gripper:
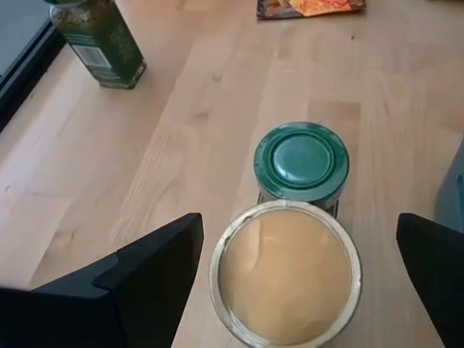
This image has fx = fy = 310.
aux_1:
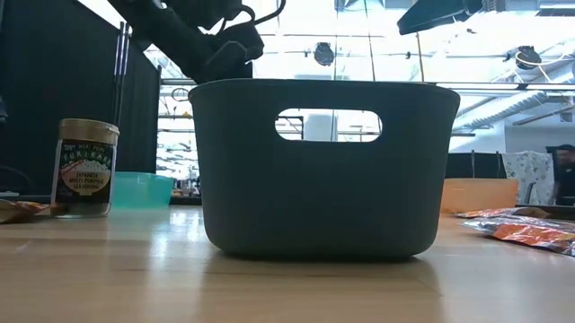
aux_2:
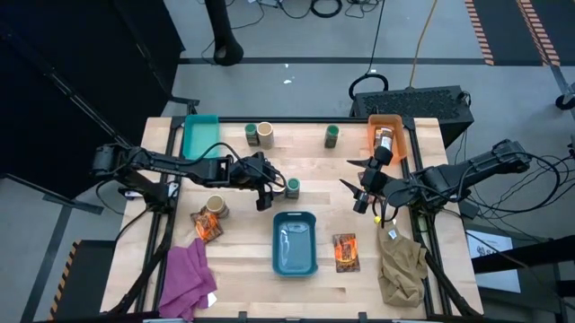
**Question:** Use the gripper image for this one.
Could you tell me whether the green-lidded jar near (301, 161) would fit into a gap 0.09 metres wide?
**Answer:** yes

